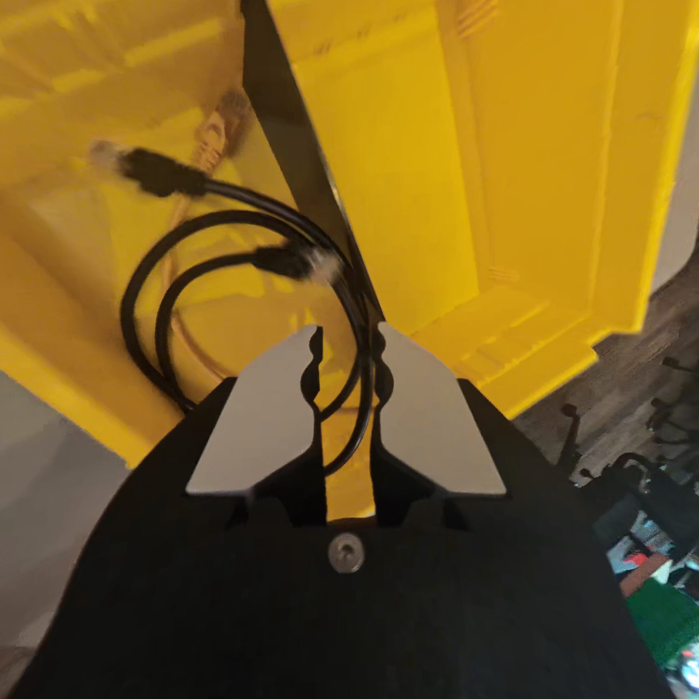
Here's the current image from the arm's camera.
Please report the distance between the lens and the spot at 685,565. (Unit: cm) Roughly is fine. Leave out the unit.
252
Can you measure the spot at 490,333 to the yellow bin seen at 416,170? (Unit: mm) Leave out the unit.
125
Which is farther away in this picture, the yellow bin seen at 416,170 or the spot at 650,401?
spot at 650,401
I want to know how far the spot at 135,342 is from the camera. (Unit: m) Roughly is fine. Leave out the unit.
0.17
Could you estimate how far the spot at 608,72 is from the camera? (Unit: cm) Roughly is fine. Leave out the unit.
13
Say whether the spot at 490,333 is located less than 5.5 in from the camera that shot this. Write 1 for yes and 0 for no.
0
